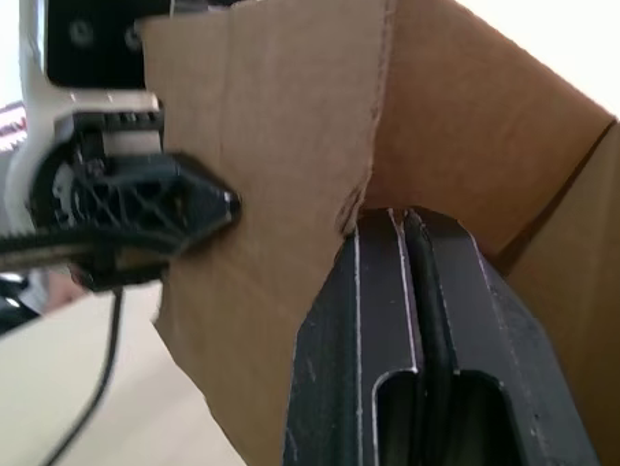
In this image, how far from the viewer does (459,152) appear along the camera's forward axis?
0.341ft

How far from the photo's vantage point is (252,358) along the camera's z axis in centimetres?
13.5

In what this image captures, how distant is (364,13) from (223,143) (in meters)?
0.064

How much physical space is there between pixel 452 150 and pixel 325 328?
0.174ft

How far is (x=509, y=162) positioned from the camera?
110 millimetres

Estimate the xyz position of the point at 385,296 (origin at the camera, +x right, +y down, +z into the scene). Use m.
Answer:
(0.009, 0.008, 0.067)

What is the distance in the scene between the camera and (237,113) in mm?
125

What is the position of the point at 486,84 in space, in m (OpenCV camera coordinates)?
(0.034, -0.028, 0.098)

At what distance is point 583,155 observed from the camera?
0.361 feet

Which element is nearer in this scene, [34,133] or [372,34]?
[372,34]

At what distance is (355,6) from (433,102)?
0.024 metres

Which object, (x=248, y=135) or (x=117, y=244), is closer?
(x=248, y=135)

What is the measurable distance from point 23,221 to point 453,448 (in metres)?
0.180

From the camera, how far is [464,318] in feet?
0.211

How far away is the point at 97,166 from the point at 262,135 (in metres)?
0.086

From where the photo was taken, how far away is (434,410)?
0.205 ft

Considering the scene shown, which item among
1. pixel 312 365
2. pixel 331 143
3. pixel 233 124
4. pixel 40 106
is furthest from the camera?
pixel 40 106

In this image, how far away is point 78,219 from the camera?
183 millimetres

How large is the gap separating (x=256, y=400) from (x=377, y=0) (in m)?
0.097

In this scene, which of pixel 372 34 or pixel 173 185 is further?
pixel 173 185

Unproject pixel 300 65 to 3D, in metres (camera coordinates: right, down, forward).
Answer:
(-0.002, -0.031, 0.096)

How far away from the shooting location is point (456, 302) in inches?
2.59

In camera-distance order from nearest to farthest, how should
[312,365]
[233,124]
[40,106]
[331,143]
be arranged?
[312,365] < [331,143] < [233,124] < [40,106]
